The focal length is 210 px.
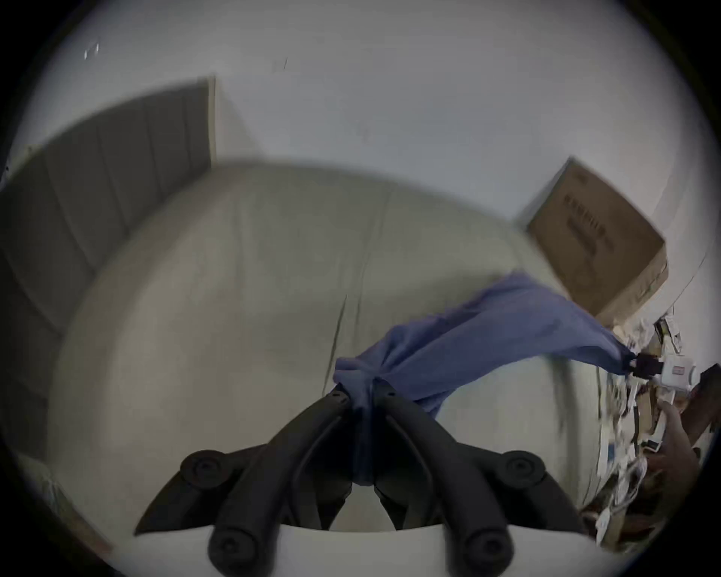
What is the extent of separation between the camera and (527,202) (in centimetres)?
76.4

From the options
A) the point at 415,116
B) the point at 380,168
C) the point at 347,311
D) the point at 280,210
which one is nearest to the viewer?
the point at 347,311

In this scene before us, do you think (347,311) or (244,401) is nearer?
(244,401)

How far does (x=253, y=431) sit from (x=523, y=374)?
17.62 inches

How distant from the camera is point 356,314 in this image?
319 millimetres

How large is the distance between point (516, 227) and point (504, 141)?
0.414m

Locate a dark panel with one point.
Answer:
[97,188]

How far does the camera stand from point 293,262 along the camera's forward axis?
1.177 ft

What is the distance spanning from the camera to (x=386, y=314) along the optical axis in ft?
1.083

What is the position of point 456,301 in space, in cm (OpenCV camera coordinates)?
(18.4, 2.2, 38.7)

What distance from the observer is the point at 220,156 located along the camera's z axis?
0.638 meters

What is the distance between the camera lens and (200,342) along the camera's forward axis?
9.09 inches

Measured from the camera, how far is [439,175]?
2.386 ft

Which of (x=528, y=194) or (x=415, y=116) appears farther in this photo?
(x=528, y=194)

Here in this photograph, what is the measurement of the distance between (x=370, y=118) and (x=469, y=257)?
0.564m

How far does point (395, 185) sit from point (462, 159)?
0.298 metres

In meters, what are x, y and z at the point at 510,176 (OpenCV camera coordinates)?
(0.642, -0.485, 0.683)

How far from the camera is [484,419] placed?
0.808ft
